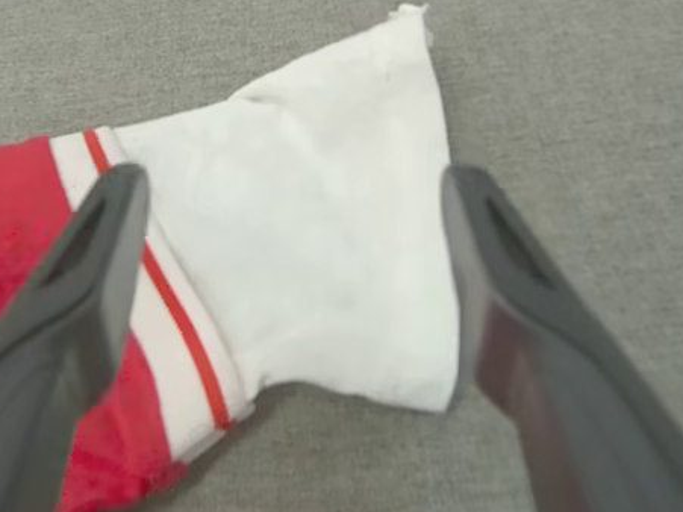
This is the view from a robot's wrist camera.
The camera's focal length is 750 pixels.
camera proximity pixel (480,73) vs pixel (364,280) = pixel (364,280)
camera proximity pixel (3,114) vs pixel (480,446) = pixel (480,446)
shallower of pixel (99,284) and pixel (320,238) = pixel (99,284)
